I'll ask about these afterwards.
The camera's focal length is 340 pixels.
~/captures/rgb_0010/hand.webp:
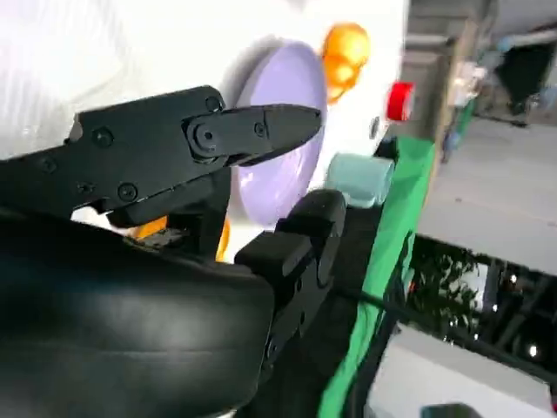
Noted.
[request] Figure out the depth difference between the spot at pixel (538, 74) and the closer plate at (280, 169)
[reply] 5.5 ft
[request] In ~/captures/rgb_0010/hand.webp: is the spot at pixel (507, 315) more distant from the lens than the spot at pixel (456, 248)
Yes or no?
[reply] Yes
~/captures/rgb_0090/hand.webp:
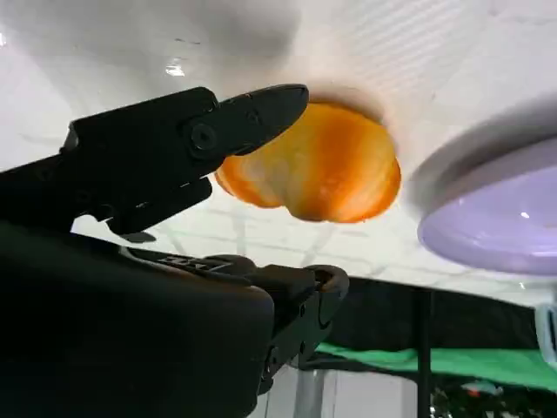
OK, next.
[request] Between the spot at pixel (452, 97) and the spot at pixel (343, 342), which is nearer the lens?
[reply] The spot at pixel (452, 97)
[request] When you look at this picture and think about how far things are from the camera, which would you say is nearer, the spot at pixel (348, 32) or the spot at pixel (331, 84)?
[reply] The spot at pixel (348, 32)
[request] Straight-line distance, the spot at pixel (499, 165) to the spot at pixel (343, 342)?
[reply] 2.1 ft
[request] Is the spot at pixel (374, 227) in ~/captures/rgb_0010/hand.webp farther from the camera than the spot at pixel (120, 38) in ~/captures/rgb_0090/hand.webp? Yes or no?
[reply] Yes
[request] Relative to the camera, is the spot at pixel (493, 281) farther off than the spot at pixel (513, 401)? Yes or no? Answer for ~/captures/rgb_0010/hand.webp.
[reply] Yes
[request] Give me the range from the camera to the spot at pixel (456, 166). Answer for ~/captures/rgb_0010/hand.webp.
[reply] 8.7 ft
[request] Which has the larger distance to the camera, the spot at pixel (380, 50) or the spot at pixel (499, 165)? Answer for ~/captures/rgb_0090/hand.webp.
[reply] The spot at pixel (499, 165)
